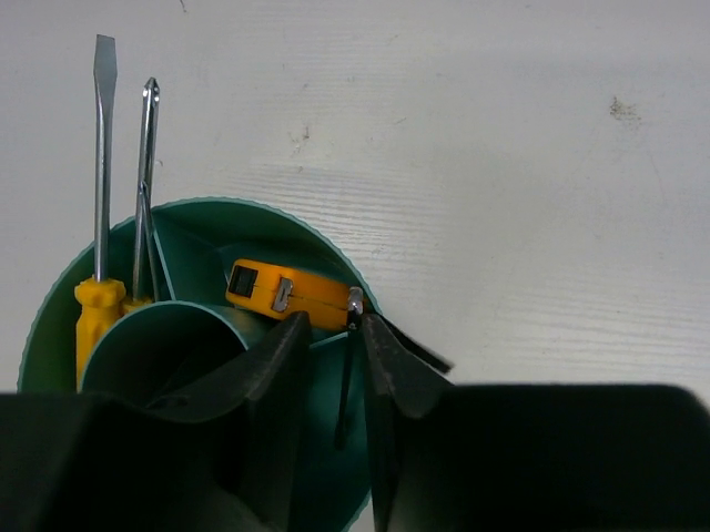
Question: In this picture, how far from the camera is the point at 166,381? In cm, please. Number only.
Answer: 18.6

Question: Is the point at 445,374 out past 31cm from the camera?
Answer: no

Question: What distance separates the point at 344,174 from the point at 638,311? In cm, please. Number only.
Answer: 18.7

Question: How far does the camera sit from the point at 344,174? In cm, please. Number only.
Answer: 26.7

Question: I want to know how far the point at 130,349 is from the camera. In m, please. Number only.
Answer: 0.160

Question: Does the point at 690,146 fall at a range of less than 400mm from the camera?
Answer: yes

